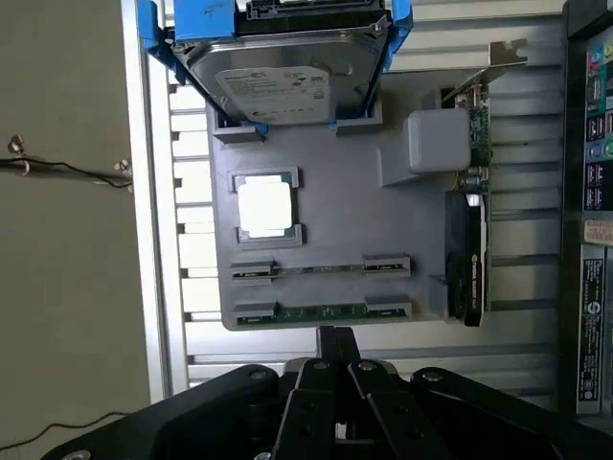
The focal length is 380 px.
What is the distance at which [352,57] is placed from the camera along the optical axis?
0.614 ft

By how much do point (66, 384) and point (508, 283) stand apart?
136.8 centimetres

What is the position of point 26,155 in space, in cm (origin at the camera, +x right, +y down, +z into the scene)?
(-88.1, -24.8, 117.5)

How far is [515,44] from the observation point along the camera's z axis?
0.620 feet

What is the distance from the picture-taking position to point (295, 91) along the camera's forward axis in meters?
0.23

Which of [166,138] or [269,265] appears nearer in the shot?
[269,265]

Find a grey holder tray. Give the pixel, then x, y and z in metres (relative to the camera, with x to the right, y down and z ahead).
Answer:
(334, 210), at (0.024, -0.020, 0.318)

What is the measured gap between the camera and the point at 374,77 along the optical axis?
215 mm

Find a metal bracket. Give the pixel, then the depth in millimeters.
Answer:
[498, 59], 190 millimeters

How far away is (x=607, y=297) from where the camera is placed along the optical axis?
303 millimetres

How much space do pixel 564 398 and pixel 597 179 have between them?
0.598 feet

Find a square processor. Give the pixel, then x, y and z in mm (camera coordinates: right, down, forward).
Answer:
(265, 206), at (-32, -23, 305)

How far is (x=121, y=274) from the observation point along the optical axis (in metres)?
1.16

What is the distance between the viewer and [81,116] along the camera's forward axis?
3.781ft

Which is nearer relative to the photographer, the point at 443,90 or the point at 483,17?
the point at 443,90

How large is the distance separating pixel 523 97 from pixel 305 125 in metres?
0.19

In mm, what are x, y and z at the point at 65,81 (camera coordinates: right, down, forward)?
(-742, -471, 1151)

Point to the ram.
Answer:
[320,310]

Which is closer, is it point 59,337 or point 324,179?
point 324,179

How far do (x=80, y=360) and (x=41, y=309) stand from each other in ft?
0.68

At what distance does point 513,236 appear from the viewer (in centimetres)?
32.5
